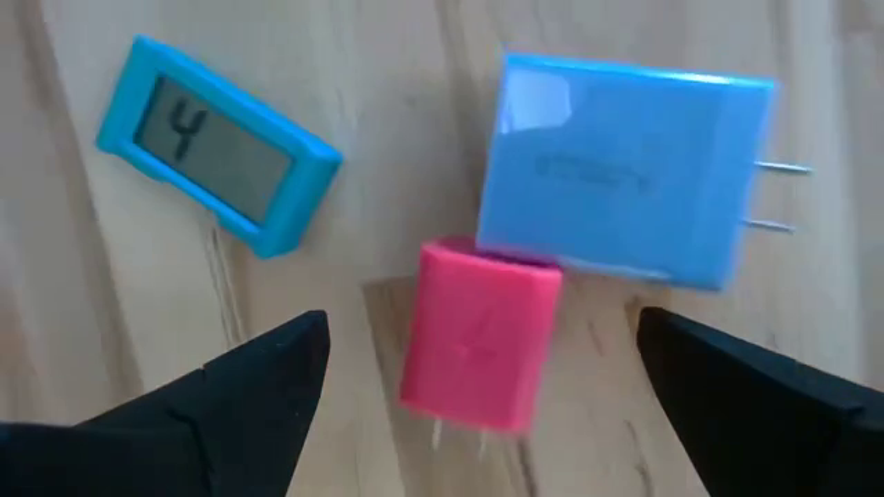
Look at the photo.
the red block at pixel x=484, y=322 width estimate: 3.1 centimeters
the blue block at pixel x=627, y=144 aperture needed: 5.4 centimeters
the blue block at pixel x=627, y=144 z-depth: 9.5 centimeters
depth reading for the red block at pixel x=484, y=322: 10.0 centimeters
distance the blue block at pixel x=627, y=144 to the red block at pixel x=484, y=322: 4.9 centimeters
